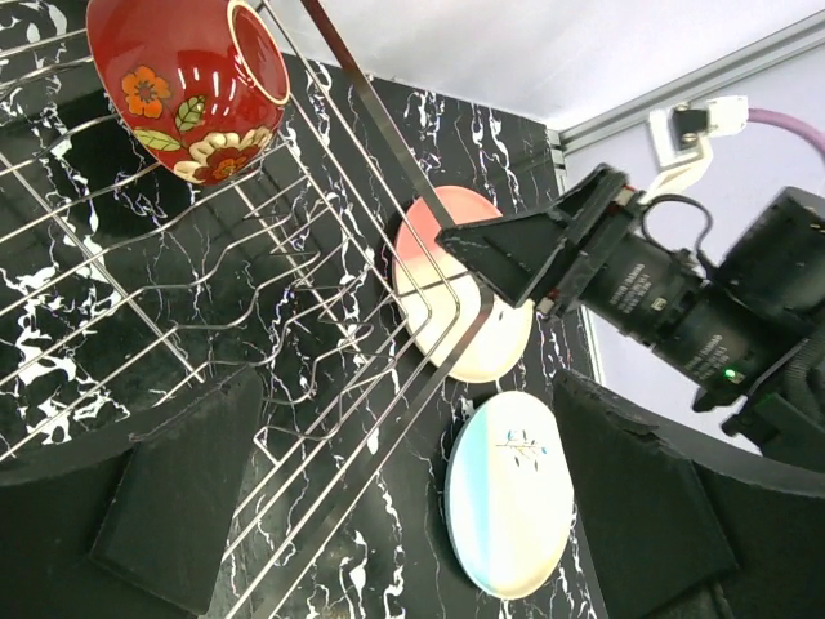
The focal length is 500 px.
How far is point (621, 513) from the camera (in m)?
0.10
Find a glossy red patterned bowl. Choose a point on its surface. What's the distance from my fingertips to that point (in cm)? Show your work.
Where the fingertips would meet: at (407, 379), depth ~ 14.9 cm
Glossy red patterned bowl: at (194, 70), depth ~ 25.6 cm
Forward = object depth - fingertip depth = 25.6 - 14.9 = 10.7 cm
Right of the fingertips ~ -11.1 cm
Down from the fingertips ~ -14.5 cm
Straight-line distance = sqrt(forward**2 + right**2 + down**2) = sqrt(10.7**2 + (-11.1)**2 + (-14.5)**2) = 21.2 cm
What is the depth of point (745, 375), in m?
0.28
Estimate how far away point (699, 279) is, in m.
0.29
